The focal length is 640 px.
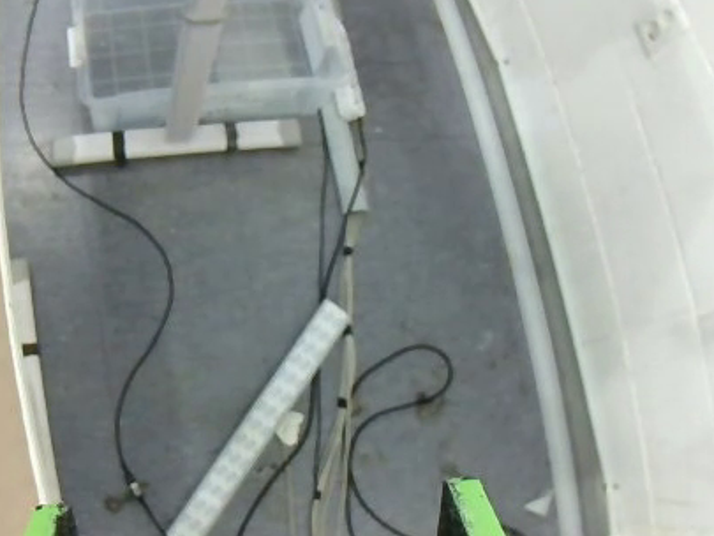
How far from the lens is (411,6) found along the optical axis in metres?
1.572

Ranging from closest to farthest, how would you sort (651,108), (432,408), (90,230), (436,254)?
(651,108)
(90,230)
(432,408)
(436,254)

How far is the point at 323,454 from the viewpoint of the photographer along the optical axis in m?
1.191

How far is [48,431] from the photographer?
104.0 centimetres

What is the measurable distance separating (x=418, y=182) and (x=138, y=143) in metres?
0.607

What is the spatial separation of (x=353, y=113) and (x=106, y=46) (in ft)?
1.828

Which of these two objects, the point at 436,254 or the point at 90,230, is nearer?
the point at 90,230

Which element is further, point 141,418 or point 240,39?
point 240,39

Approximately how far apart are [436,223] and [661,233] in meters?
0.497

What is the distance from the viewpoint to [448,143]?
1481 millimetres

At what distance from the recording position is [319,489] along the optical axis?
3.833ft

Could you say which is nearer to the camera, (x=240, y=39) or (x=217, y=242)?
(x=217, y=242)

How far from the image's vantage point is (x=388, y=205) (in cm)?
138.1

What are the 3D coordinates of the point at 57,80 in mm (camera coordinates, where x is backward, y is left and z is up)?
(-1221, 620, 414)

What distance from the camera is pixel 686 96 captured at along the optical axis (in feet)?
3.273

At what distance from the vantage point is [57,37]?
124.5 cm

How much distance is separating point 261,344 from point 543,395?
25.17 inches

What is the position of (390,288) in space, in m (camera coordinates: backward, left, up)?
(-1.329, -0.070, -0.041)

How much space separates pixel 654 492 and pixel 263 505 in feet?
2.560

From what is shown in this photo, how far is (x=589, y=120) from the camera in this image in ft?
4.077

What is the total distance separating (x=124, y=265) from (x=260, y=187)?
31.8 cm

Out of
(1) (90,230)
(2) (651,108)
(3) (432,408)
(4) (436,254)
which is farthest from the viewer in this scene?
(4) (436,254)

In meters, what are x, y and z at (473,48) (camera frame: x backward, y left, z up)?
(-1.551, -0.299, 0.557)
